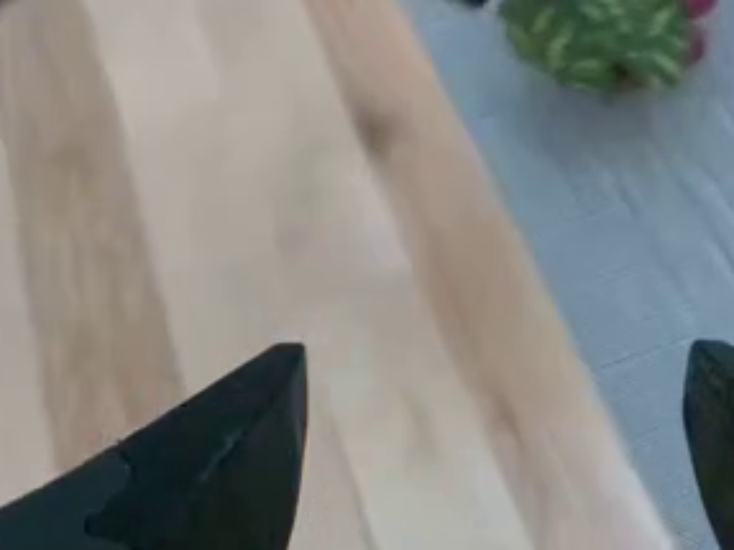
Distance of point [290, 159] from the lens? Answer in a sentence.
Answer:
The depth of point [290, 159] is 12.8 inches.
When you look at this picture and think about how far things are from the camera, which would you say is nearer, point [384, 37] or point [259, 305]? Answer in a sentence.
Answer:
From the camera's viewpoint, the closer of point [384, 37] and point [259, 305] is point [259, 305].
For my depth test, please say which of point [571, 436] and point [31, 1] is the farther object. Answer in a sentence.
Answer:
Of point [571, 436] and point [31, 1], the one with the larger depth is point [31, 1].
